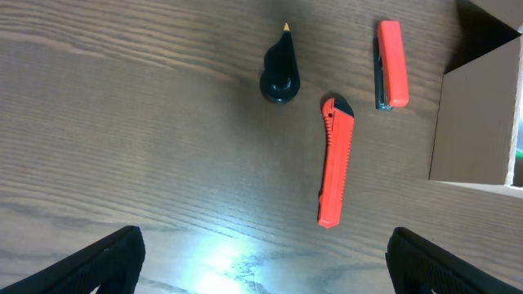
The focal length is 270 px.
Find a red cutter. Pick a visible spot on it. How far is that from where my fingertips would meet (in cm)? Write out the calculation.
Where the fingertips would meet: at (260, 241), depth ≈ 9.5 cm
Red cutter: at (337, 110), depth ≈ 30.6 cm
Ahead = object depth − fingertip depth = 30.6 − 9.5 = 21.1 cm
Right of the fingertips ≈ 8.6 cm
Down from the fingertips ≈ -7.6 cm
Straight-line distance = √(ahead² + right² + down²) = √(21.1² + 8.6² + (-7.6)²) = 24.0 cm
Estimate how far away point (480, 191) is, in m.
0.321
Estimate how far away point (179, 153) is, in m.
0.312
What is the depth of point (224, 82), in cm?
32.1
